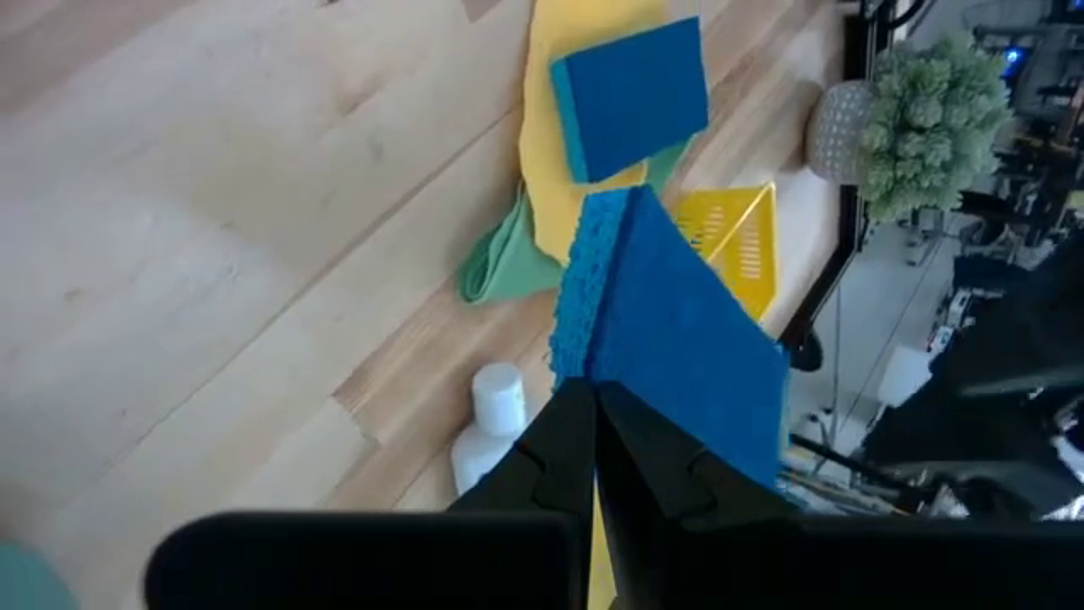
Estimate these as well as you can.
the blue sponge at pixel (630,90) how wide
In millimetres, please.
61 mm
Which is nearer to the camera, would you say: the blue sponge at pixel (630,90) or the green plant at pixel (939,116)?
the blue sponge
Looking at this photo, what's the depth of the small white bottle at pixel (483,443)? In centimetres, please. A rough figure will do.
29 cm
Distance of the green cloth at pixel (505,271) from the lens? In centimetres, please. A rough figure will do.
27 cm
